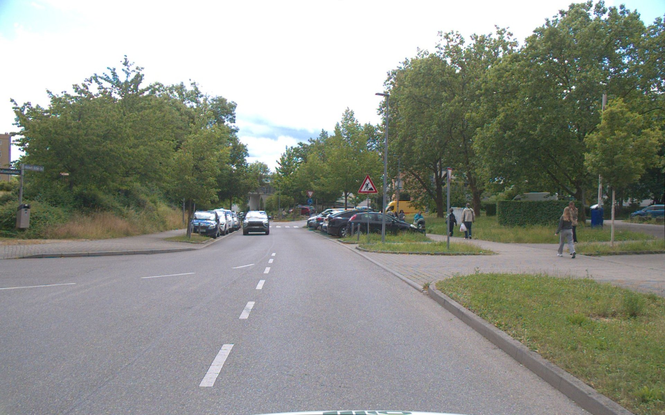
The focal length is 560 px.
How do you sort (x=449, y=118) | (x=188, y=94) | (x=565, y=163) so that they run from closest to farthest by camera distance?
1. (x=565, y=163)
2. (x=449, y=118)
3. (x=188, y=94)

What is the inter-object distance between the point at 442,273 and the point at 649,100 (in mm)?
23215

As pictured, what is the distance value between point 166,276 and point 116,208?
60.6 ft

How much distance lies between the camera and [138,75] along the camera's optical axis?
33.5m

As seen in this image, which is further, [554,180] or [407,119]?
[407,119]

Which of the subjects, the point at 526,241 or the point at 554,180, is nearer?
the point at 526,241

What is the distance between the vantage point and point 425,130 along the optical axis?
4943cm

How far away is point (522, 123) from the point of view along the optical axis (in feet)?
106

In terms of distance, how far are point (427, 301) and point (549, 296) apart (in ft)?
6.31

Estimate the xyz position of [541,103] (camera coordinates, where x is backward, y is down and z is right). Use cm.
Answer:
(-3266, -562, 1189)

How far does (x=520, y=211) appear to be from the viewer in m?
34.3

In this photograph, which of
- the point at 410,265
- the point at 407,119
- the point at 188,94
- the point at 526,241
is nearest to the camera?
the point at 410,265

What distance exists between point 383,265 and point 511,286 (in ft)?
19.5

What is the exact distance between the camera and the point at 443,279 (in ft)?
36.5

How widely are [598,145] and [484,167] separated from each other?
17630mm

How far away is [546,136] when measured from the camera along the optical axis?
104 feet

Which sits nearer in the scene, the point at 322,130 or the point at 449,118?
the point at 449,118

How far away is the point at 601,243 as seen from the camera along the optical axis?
21.2 meters

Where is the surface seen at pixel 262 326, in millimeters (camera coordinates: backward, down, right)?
(-7276, 1520, -988)

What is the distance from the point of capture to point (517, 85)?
33852 millimetres

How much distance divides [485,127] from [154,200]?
2195 cm

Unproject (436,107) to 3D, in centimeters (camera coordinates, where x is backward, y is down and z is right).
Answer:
(-4900, -805, 865)

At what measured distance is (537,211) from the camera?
107 feet
